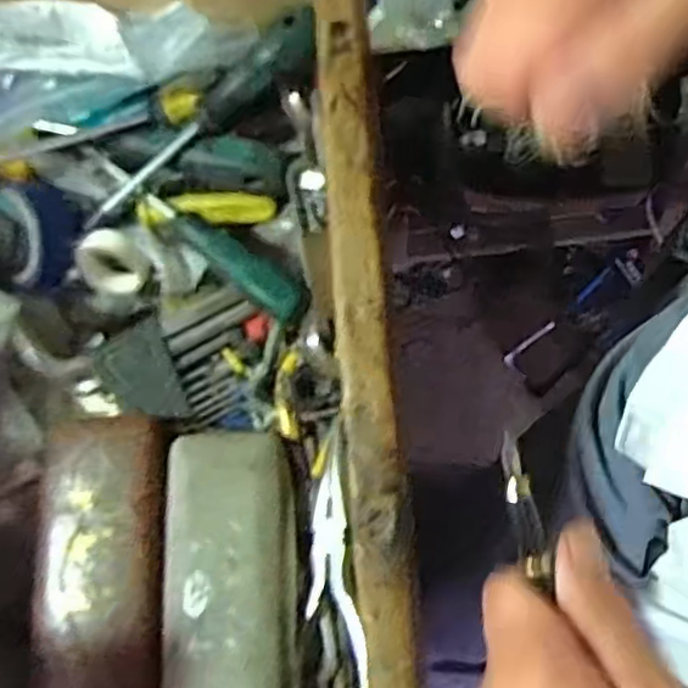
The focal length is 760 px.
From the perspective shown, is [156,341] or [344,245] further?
[156,341]

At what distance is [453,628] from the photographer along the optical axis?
438 millimetres

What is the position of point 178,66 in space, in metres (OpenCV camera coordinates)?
(-0.075, -0.134, 0.403)

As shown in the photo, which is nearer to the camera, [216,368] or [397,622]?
[397,622]

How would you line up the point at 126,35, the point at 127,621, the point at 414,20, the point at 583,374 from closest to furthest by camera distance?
the point at 127,621 < the point at 126,35 < the point at 414,20 < the point at 583,374

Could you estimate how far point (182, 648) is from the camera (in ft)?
1.16

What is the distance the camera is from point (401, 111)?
0.93m

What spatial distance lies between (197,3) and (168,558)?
0.27 metres

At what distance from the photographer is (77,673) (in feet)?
1.16

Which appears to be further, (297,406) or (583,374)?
(583,374)

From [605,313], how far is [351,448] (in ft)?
2.54

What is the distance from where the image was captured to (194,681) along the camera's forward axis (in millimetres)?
346

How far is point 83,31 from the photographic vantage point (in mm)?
411

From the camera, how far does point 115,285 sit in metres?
0.44

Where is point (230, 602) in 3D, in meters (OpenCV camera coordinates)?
(-0.048, 0.118, 0.357)

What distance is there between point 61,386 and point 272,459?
11.3 centimetres

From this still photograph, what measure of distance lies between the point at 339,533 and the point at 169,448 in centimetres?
8.9

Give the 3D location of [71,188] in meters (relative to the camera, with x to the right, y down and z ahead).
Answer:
(-0.134, -0.078, 0.435)

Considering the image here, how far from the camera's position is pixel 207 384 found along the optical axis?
424mm

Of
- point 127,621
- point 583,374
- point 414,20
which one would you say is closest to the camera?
point 127,621

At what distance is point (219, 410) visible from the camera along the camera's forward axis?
0.42m

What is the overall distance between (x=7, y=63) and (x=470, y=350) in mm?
746

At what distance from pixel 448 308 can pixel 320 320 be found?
670 millimetres
